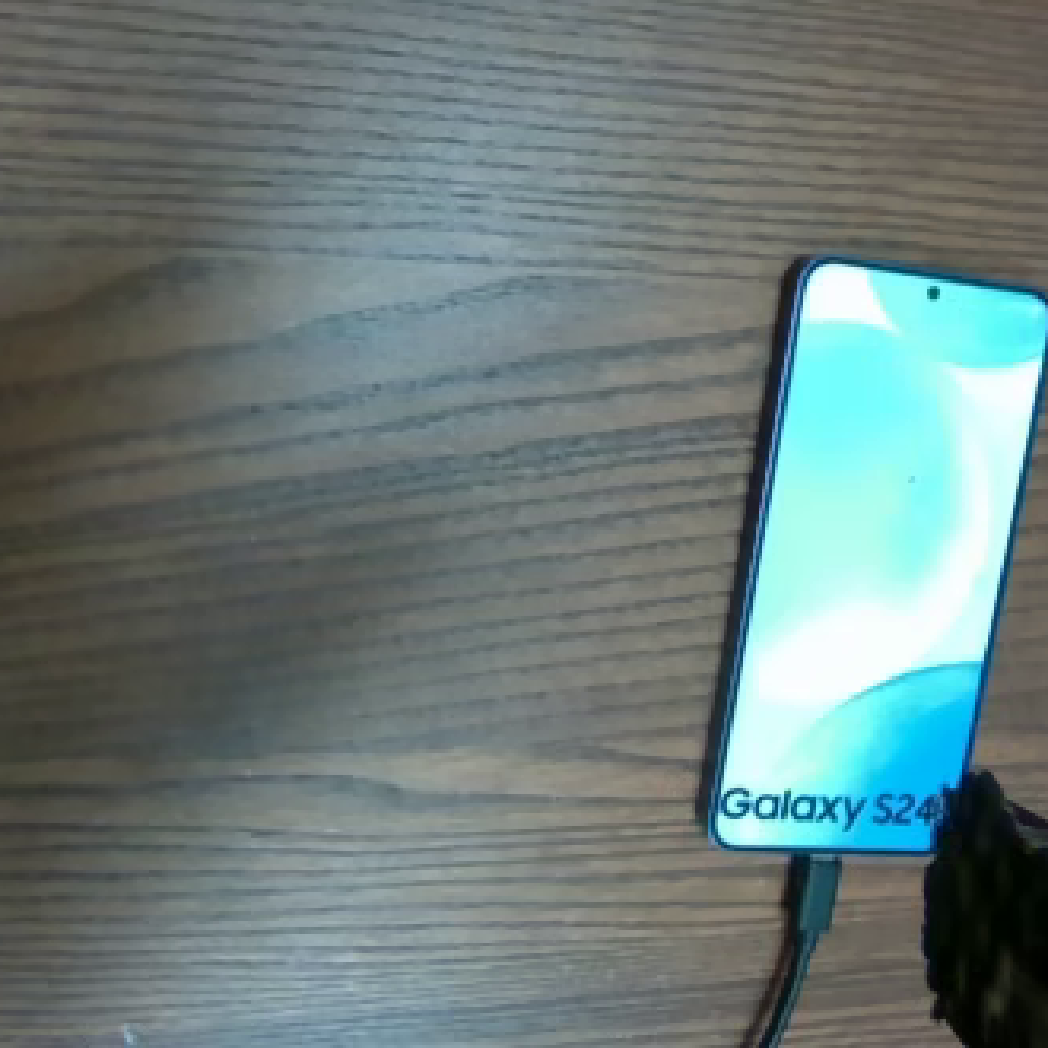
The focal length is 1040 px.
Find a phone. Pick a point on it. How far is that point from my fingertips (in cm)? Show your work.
Where the fingertips would meet: pixel (447, 843), depth ≈ 9.5 cm
Phone: pixel (909, 379), depth ≈ 26.6 cm
Ahead = object depth - fingertip depth = 26.6 - 9.5 = 17.1 cm
Right of the fingertips ≈ 11.8 cm
Down from the fingertips ≈ -5.9 cm
Straight-line distance = √(ahead² + right² + down²) = √(17.1² + 11.8² + (-5.9)²) = 21.6 cm
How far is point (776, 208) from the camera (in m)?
0.26
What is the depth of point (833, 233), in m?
0.27
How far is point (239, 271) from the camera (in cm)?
23.7
